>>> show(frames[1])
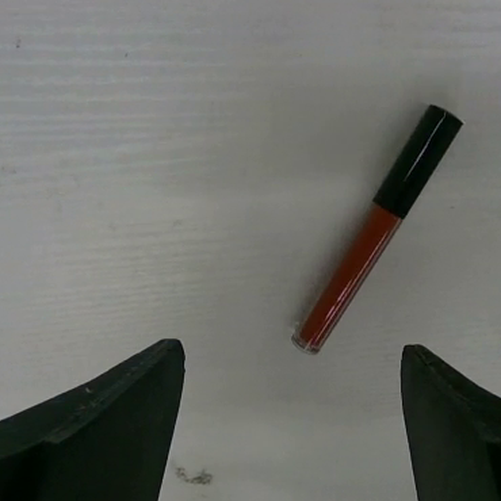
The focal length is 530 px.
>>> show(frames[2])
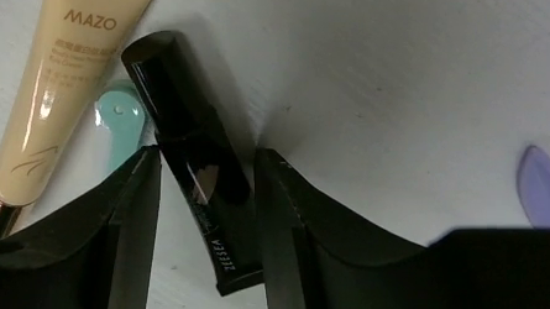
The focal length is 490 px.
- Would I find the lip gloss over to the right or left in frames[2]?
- left
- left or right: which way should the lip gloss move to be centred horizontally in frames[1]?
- left
